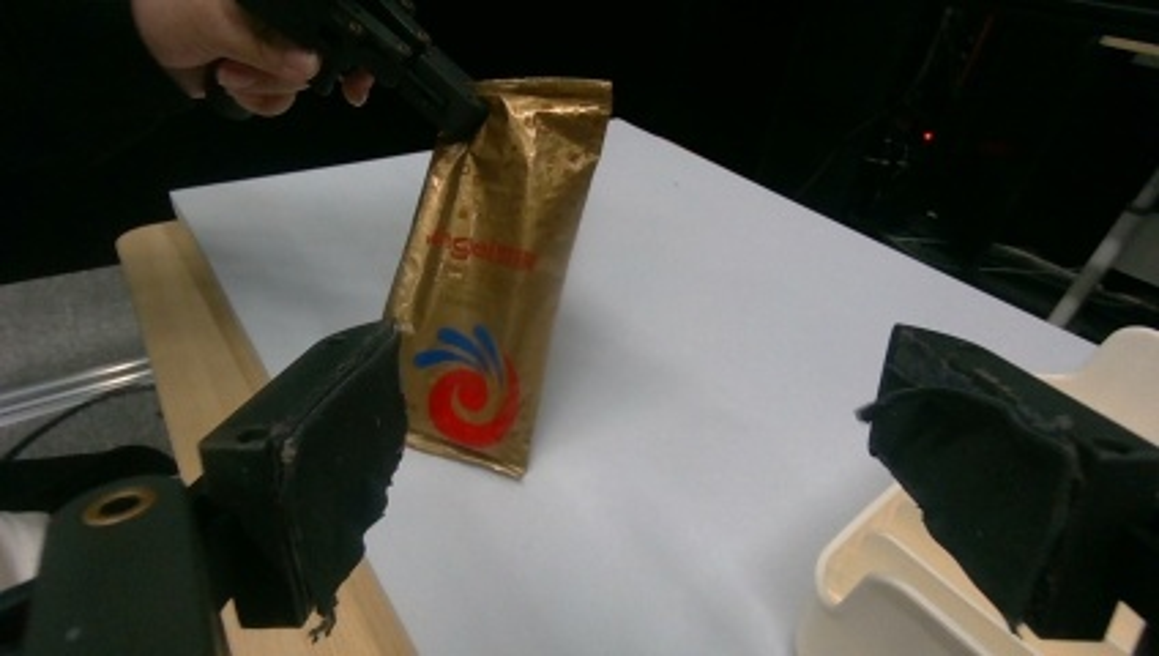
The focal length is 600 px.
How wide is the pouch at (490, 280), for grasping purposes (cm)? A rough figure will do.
Looks like 8 cm.
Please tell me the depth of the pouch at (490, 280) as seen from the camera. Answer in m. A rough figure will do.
It's 0.29 m away.
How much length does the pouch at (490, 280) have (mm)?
Probably 189 mm.
